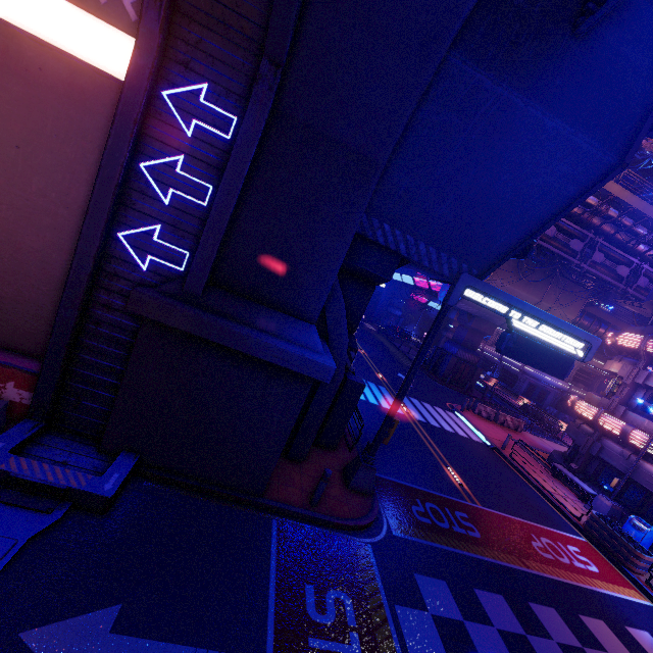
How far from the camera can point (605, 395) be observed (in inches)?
769

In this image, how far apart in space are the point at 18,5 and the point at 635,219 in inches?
1383

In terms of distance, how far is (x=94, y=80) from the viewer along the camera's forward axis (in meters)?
6.44

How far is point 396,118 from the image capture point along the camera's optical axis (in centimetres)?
656

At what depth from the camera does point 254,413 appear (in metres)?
7.61

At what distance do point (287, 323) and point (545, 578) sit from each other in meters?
11.5

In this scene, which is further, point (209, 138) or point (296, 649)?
point (209, 138)

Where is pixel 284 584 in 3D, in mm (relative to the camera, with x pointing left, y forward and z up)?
(846, 6520, -5144)

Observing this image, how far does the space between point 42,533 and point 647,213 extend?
35.3 metres

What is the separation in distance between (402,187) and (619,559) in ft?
54.1

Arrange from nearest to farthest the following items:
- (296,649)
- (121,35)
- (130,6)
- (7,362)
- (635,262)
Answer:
(296,649) → (130,6) → (121,35) → (7,362) → (635,262)

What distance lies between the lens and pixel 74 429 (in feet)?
24.7

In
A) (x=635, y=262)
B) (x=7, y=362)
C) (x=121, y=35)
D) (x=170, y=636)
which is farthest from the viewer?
(x=635, y=262)

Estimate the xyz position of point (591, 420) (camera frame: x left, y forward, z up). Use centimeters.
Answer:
(-1574, 1941, -561)

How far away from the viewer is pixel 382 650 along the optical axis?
6109 millimetres

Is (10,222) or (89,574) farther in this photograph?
(10,222)

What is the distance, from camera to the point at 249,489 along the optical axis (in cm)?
805

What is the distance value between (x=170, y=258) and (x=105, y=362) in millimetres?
2785

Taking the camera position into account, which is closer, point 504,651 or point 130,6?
point 130,6

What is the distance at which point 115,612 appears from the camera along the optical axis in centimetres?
499

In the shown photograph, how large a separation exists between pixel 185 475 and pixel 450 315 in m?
62.1

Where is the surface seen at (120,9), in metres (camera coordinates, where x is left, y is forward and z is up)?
(3.75, 5.95, 5.78)

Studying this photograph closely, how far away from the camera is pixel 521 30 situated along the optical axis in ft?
21.4
